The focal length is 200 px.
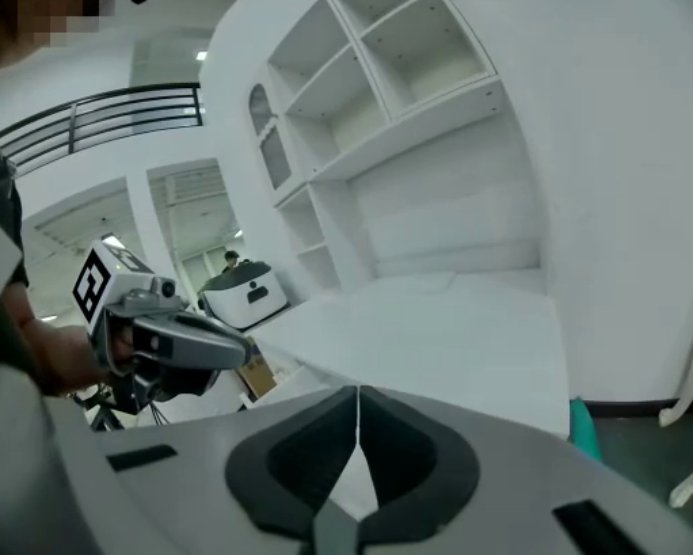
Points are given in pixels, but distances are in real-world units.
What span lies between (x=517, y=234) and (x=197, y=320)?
81.9cm

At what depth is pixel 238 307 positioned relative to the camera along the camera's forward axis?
1.327 m

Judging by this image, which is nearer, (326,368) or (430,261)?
(326,368)

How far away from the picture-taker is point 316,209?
799mm

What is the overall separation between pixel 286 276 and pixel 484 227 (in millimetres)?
1469

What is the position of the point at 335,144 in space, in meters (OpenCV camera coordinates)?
(-0.057, -0.632, 0.885)

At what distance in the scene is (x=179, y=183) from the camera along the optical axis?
2196 millimetres

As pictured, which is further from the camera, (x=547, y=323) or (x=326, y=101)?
(x=326, y=101)

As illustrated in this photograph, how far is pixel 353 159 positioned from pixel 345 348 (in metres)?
0.613

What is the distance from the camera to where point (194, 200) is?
9.114ft

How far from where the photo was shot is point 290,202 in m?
0.931

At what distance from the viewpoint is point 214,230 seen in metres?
4.109

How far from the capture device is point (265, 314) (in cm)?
145.3

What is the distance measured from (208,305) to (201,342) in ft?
5.133

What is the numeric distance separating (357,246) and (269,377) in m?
0.933

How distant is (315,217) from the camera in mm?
1102

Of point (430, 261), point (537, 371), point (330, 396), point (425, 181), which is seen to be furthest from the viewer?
point (430, 261)

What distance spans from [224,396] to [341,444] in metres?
1.449

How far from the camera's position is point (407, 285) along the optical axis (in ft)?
2.519

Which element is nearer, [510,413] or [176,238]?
[510,413]

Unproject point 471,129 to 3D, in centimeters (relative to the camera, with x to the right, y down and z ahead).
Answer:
(39.8, -48.9, 52.2)

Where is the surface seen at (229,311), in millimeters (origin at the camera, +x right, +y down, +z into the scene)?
(-812, 229, 1317)

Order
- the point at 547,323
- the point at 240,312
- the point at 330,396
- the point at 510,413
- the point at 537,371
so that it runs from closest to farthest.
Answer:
the point at 330,396 < the point at 510,413 < the point at 537,371 < the point at 547,323 < the point at 240,312
